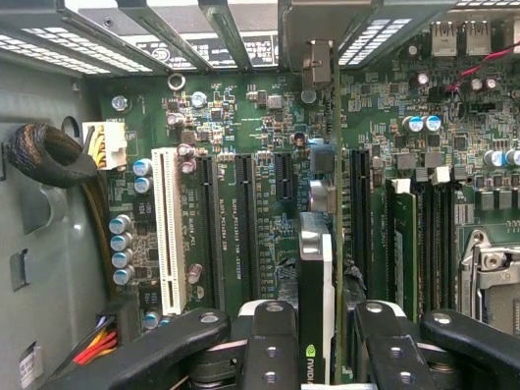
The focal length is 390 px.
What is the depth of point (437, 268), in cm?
21.5
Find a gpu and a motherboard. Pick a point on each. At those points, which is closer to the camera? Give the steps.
Gpu: at (318, 272), depth ≈ 12.8 cm
Motherboard: at (251, 203), depth ≈ 20.9 cm
Compare the depths: 12.8 < 20.9
Closer: gpu
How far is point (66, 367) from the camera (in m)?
0.16
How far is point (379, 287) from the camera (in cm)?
21.5
